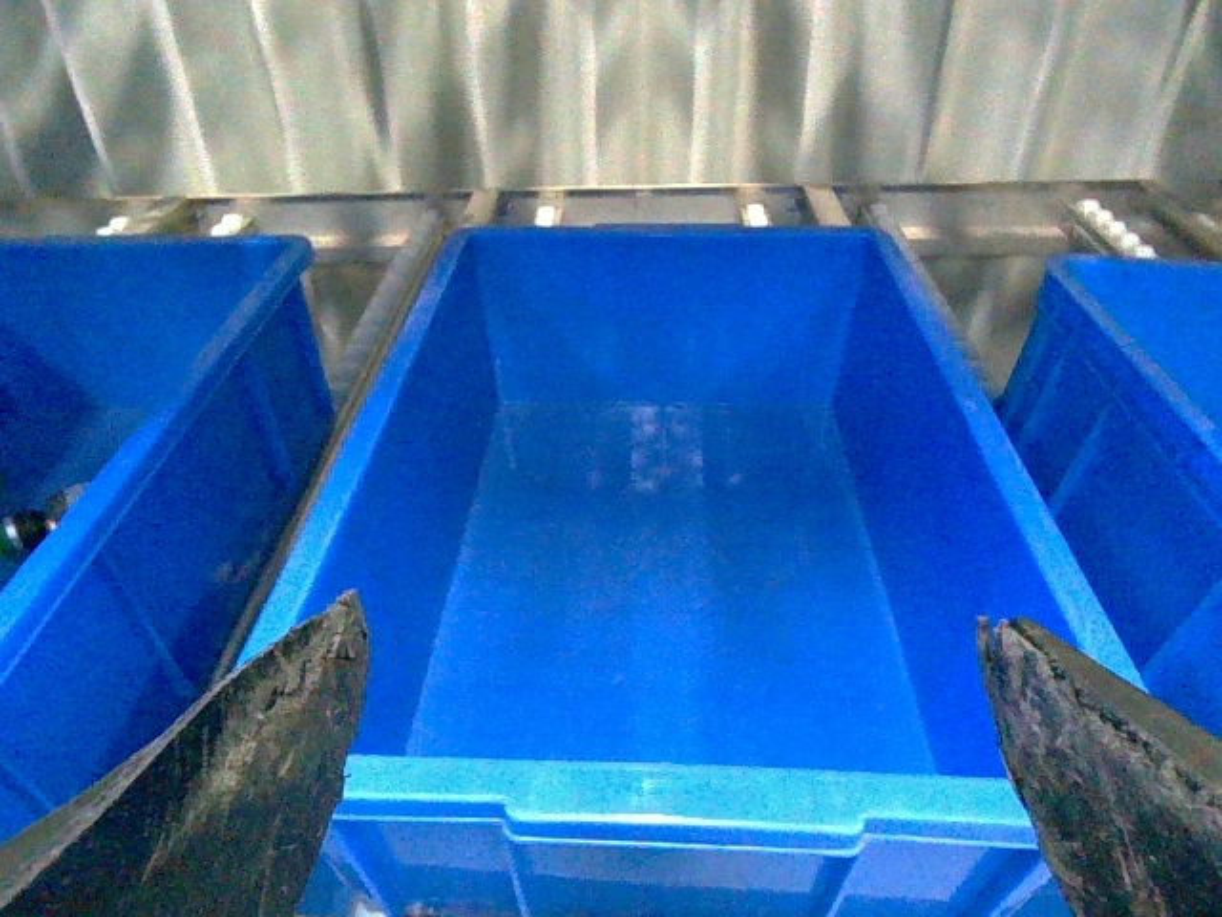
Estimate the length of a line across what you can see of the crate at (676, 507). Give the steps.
Real size ≈ 35.6 cm
Edge pixels: (283, 572), (1077, 572)
Size in the image = 1077 − 283 = 794 px
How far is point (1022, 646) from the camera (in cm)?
8.9
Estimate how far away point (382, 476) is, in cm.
43.2
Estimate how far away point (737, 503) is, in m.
0.64
